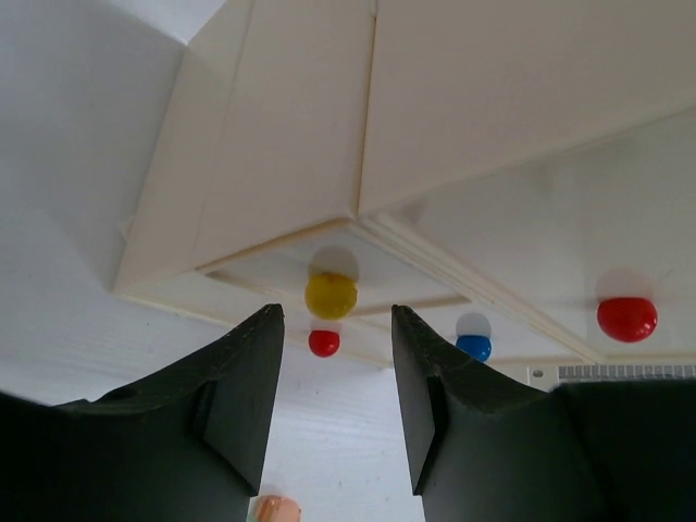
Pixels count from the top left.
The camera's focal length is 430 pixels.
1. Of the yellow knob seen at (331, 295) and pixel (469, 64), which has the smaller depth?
pixel (469, 64)
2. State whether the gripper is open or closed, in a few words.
The gripper is open.
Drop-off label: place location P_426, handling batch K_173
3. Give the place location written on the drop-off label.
The place location is P_426.
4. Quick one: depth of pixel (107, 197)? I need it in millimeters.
217
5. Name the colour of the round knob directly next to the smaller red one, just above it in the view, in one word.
Yellow
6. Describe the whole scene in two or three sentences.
Two dark gripper fingers reach in from the bottom of the view towards pale, cream-coloured furniture with flat panels. Round, glossy knobs in red, yellow and blue stand out against the panels. A slotted vent-like strip is visible at the right, and the surroundings are pale and dimly lit.
